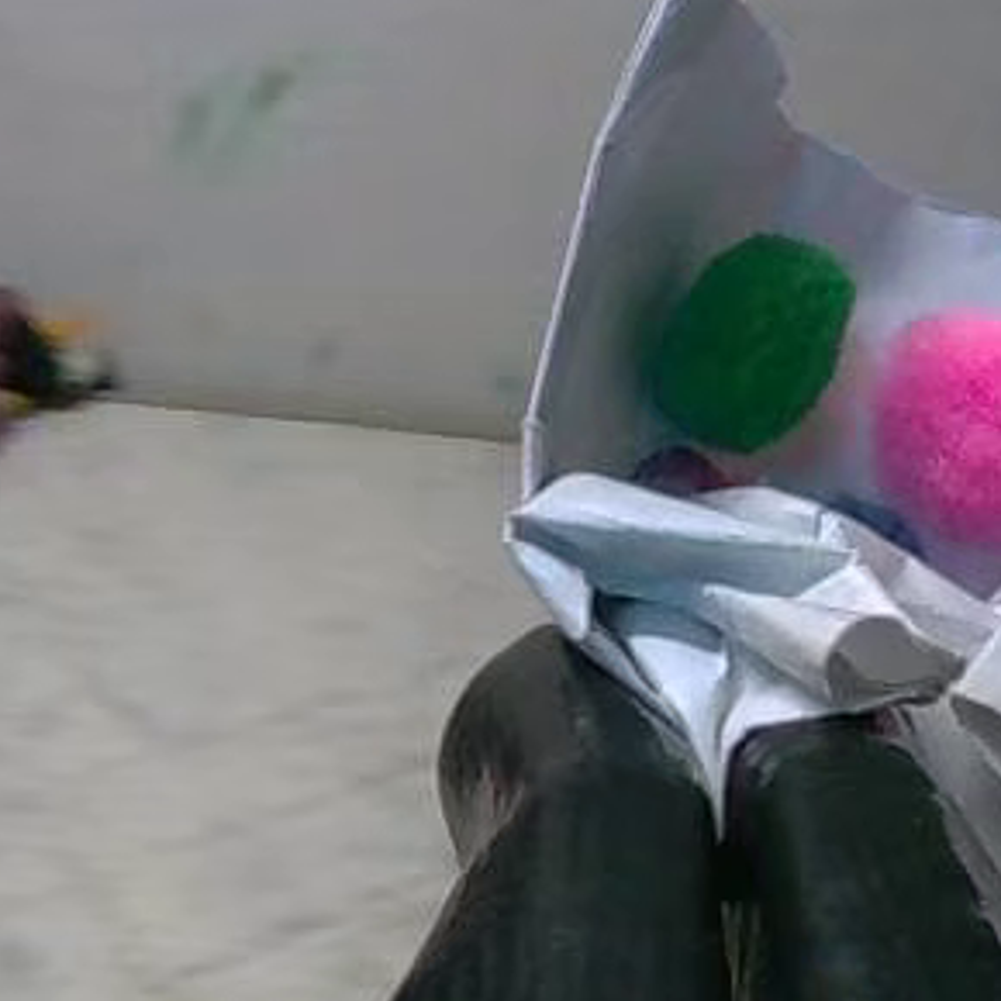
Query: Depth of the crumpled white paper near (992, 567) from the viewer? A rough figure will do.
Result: 13 cm
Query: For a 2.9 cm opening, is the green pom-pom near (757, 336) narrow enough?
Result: yes
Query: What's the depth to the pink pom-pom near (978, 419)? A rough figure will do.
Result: 13 cm
